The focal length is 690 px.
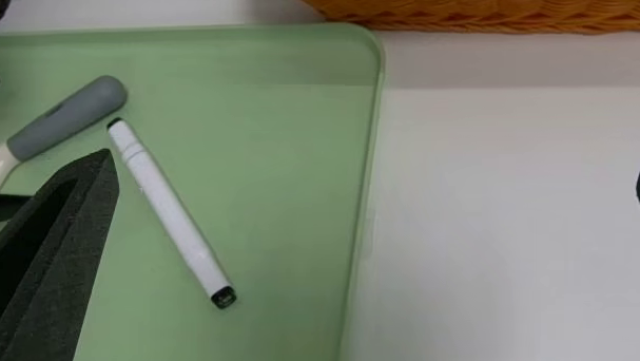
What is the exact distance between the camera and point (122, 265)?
1.339 ft

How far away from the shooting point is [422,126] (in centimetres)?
41.2

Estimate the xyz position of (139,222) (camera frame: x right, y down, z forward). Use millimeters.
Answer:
(-111, 26, 421)

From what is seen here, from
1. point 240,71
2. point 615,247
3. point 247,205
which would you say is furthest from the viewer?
point 240,71

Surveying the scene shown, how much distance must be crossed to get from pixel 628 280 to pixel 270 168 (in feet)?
0.685

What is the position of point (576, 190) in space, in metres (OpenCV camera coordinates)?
(0.139, 0.006, 0.371)

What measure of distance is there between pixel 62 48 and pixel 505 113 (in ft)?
1.061

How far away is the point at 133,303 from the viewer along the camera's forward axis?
1.293 ft

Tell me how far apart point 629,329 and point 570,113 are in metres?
0.129

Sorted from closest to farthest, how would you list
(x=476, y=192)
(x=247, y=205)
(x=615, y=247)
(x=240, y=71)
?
1. (x=615, y=247)
2. (x=476, y=192)
3. (x=247, y=205)
4. (x=240, y=71)

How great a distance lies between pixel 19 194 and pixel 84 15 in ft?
0.591

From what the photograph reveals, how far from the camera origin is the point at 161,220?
408mm

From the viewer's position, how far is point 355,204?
15.52 inches

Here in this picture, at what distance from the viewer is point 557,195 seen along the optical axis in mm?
372

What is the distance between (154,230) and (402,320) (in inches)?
6.33

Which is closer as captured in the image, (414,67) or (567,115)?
(567,115)

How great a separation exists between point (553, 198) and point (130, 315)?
246mm

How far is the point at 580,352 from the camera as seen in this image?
1.082ft

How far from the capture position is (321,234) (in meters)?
0.390

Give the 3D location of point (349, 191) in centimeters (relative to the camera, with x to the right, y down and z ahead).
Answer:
(1.7, 0.7, 39.9)

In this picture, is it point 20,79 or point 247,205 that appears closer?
point 247,205

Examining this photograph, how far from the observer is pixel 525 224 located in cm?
36.8

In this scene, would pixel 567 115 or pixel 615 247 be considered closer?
pixel 615 247
